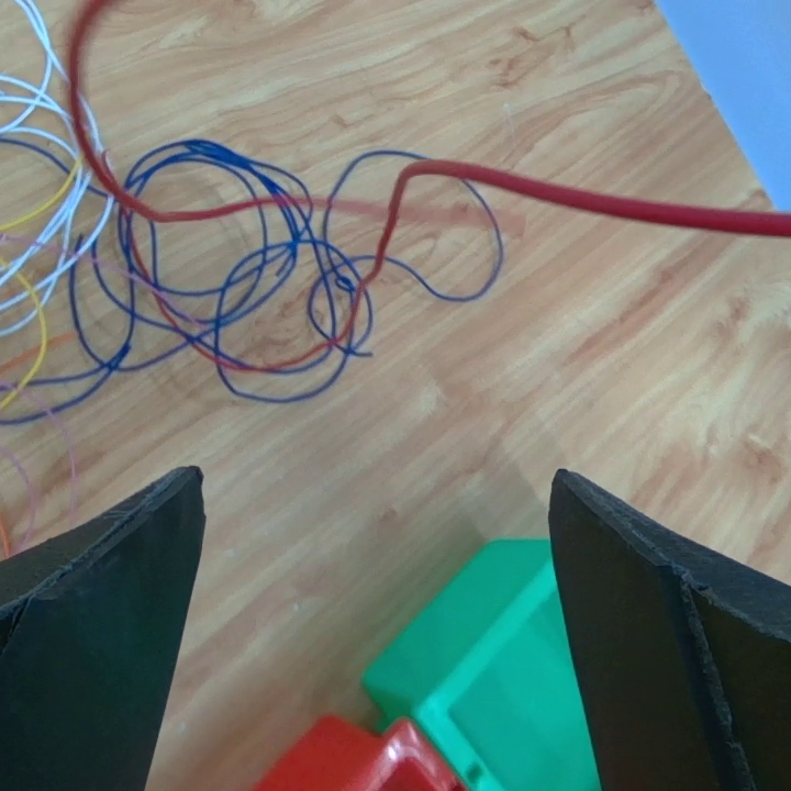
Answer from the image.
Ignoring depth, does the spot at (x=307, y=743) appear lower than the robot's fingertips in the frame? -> yes
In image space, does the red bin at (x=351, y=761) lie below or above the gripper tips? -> below
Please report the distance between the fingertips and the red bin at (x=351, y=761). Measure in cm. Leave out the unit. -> 16.4
